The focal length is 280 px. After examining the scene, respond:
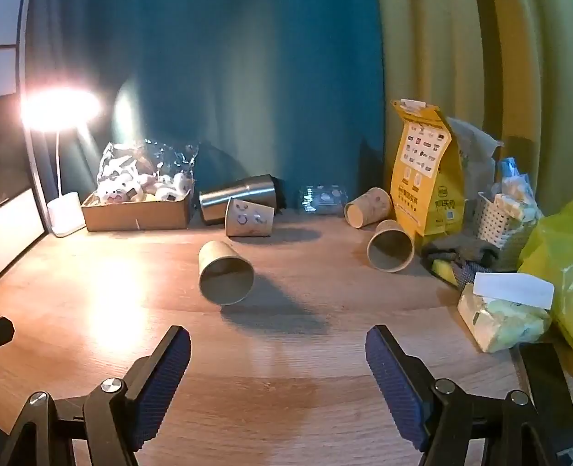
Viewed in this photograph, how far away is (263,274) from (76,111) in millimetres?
556

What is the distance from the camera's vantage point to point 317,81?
1.744 feet

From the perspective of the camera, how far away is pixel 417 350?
0.934 feet

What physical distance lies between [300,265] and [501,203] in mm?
350

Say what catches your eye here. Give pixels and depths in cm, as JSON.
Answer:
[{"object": "yellow bag", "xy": [424, 172], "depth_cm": 43.1}, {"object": "steel tumbler", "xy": [239, 195], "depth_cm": 55.0}]

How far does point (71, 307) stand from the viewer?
1.058 ft

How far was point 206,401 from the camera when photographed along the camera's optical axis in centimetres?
23.1

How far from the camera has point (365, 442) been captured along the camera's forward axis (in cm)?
19.2

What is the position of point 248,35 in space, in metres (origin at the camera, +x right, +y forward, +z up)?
(-0.073, 0.475, 0.407)

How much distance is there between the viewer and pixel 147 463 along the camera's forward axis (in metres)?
0.16

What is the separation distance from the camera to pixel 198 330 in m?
0.32

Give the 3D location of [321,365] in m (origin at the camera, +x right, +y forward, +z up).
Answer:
(0.037, 0.275, -0.139)

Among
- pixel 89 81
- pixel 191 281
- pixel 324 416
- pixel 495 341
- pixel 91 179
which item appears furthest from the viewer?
pixel 91 179

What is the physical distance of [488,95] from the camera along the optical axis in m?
0.50

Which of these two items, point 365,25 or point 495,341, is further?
point 365,25

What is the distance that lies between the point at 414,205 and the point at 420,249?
0.252 ft

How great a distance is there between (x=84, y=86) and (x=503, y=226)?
2.892 feet

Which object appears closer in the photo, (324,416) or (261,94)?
(324,416)
